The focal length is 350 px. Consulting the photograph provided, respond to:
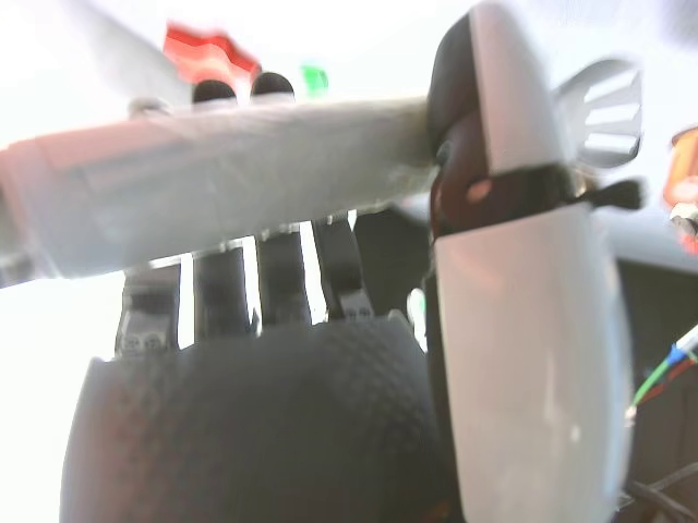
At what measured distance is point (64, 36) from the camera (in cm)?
22.8

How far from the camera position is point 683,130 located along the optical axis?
0.203 m

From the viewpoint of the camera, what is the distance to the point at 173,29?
9.22 inches

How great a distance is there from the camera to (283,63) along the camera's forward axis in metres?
0.250

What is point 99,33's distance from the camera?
23.9 centimetres

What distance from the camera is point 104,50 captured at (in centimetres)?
24.6

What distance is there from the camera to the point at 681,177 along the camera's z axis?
19.8 cm
